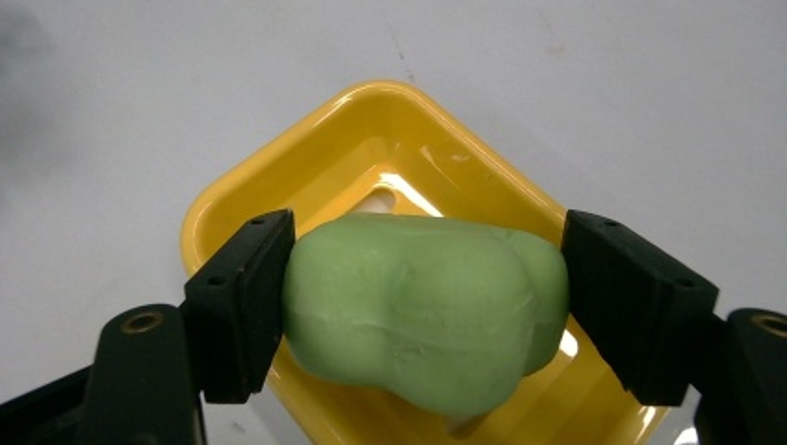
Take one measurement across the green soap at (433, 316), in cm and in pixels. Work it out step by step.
Real size: about 5.6 cm
Endpoints: (285, 291), (559, 338)
Apparent size = sqrt((559 - 285)^2 + (338 - 291)^2) = 278 px
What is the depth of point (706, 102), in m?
0.178
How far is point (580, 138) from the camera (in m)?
0.171
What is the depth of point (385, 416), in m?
0.120
